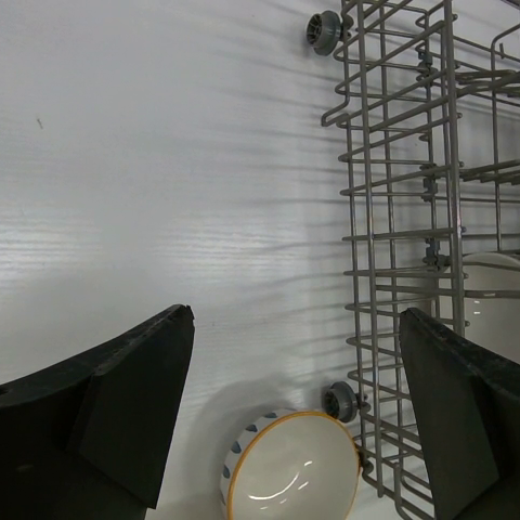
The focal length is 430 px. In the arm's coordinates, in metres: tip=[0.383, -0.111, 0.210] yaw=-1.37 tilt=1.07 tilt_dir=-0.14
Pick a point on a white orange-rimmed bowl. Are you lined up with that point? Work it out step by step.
White orange-rimmed bowl: pixel (289, 468)
Where the gripper would land if it went straight down: (168, 307)
Offset right in the image ≈ 0.097 m
Offset up in the image ≈ -0.132 m
Image right, in the arm's axes = (cos(yaw), sin(yaw)) = (cos(-1.37), sin(-1.37)) = (0.199, -0.980)
Image up, in the arm's axes = (-sin(yaw), cos(yaw)) = (0.980, 0.199)
Move = offset right × image right + offset up × image up = 0.097 × (0.199, -0.980) + (-0.132) × (0.980, 0.199) = (-0.110, -0.121) m
Goal = tip + move = (0.383, -0.111) + (-0.110, -0.121) = (0.273, -0.232) m
Distance to move = √((-0.110)² + (-0.121)²) = 0.164 m
Lined up (within 0.02 m)? 0.164 ≥ 0.02, so no
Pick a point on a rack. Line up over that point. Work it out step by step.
Rack: pixel (398, 217)
Where the gripper would land if it went straight down: (168, 307)
Offset right in the image ≈ 0.224 m
Offset up in the image ≈ 0.089 m
Image right, in the arm's axes = (cos(yaw), sin(yaw)) = (cos(-1.37), sin(-1.37)) = (0.199, -0.980)
Image up, in the arm's axes = (-sin(yaw), cos(yaw)) = (0.980, 0.199)
Move = offset right × image right + offset up × image up = 0.224 × (0.199, -0.980) + 0.089 × (0.980, 0.199) = (0.132, -0.202) m
Goal = tip + move = (0.383, -0.111) + (0.132, -0.202) = (0.515, -0.313) m
Distance to move = √(0.132² + (-0.202)²) = 0.241 m
Lined up to begin with (within 0.02 m)? 0.241 ≥ 0.02, so no
